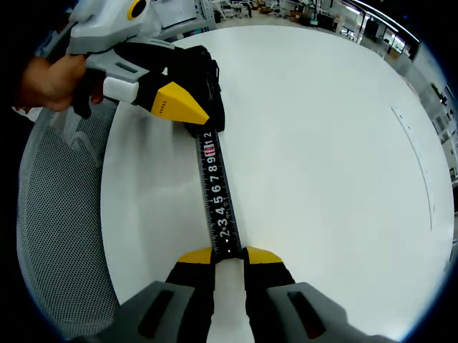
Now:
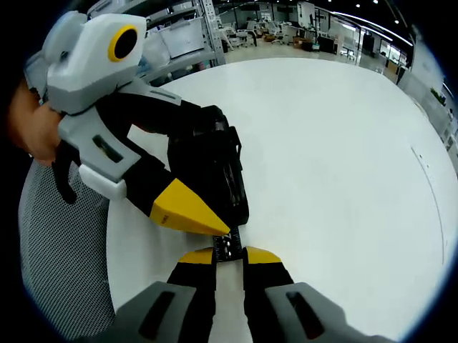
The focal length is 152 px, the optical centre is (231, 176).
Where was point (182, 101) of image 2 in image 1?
[175, 47]
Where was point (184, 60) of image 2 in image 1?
[175, 29]
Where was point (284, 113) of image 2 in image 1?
[262, 63]
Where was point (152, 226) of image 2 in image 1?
[147, 146]
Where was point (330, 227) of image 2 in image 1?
[298, 138]
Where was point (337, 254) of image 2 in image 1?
[307, 161]
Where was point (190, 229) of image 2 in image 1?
[180, 115]
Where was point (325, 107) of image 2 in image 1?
[301, 61]
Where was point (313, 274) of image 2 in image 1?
[286, 175]
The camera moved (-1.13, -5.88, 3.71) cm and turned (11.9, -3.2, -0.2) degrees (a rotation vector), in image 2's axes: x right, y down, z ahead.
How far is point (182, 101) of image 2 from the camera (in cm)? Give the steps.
In image 1: (175, 47)
Lens distortion: too large to triangulate
Depth ≈ 13.1 cm
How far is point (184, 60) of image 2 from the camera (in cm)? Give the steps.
In image 1: (175, 29)
Lens distortion: too large to triangulate
Depth ≈ 64.2 cm
